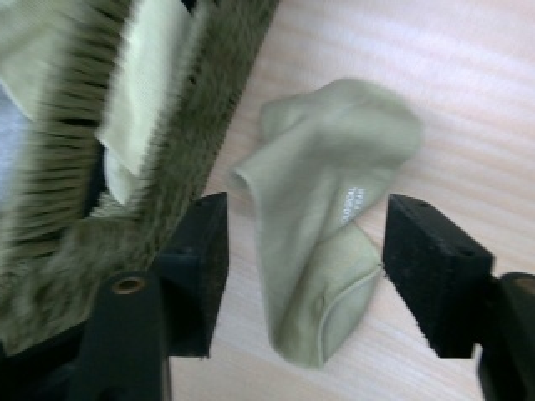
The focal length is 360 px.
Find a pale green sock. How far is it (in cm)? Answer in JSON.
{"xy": [323, 218], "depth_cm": 18.0}
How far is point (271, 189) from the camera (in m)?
0.154
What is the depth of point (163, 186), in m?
0.146
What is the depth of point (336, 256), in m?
0.190
